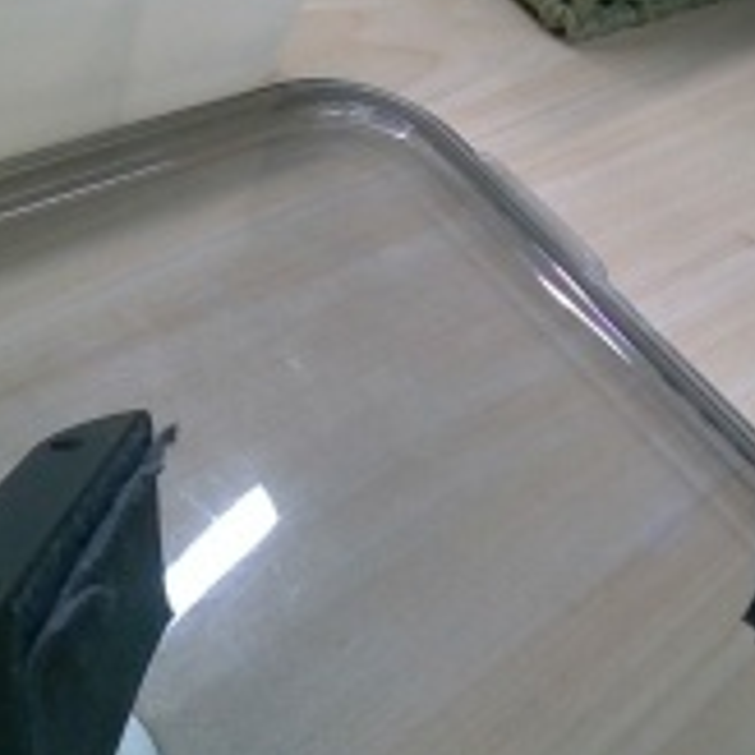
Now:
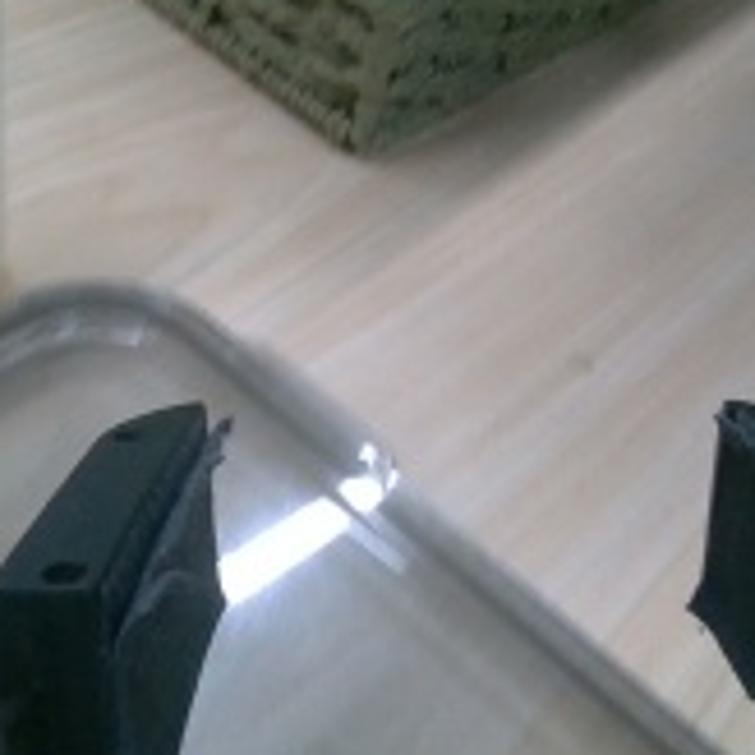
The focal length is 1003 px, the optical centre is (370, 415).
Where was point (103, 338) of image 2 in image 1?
[359, 132]
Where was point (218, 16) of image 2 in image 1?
out of view
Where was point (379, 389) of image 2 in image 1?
[583, 221]
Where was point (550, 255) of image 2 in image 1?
[724, 151]
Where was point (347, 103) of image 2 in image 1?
out of view
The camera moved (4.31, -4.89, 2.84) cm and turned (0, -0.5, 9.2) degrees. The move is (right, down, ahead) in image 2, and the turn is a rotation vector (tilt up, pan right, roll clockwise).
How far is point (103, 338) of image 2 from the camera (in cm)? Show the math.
In image 1: (359, 132)
Lens distortion: small
Corrected for the turn = (359, 132) rotated by (0, 0.5, -9.2) degrees = (323, 137)
Shift in x = 323 − 103 = 220 px
Pixels from centre = 323 − 370 = -47 px
Depth = (focal length × move right − pixels from centre × move ahead) / shift = (1003 × 4.31 − (-47) × 2.84) / 220 = (4322.93 − (-133.48)) / 220 = 4456.41 / 220 = 20.3 cm
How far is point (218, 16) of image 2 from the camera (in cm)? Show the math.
In image 1: out of view, so can't triangulate
Depth ≈ 26.2 cm
